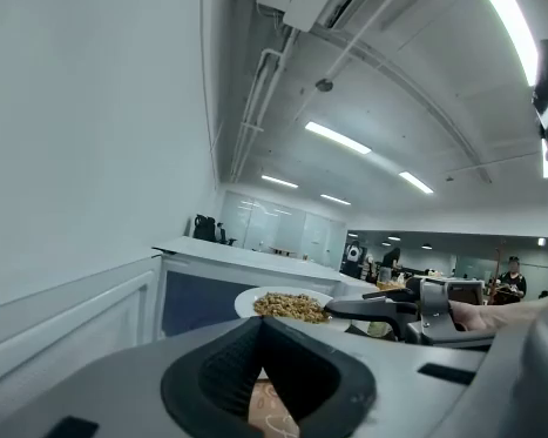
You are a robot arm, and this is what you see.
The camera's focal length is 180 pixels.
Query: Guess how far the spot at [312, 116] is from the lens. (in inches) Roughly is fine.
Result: I'd estimate 131in.
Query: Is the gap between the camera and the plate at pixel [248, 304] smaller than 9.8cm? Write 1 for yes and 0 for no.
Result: 0
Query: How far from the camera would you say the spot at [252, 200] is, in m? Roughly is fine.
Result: Roughly 5.56m.
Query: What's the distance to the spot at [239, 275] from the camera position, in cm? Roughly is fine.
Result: Estimated at 28cm.
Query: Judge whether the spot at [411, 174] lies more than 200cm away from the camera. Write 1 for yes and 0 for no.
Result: 1
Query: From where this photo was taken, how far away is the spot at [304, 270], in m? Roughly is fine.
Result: About 0.38m.
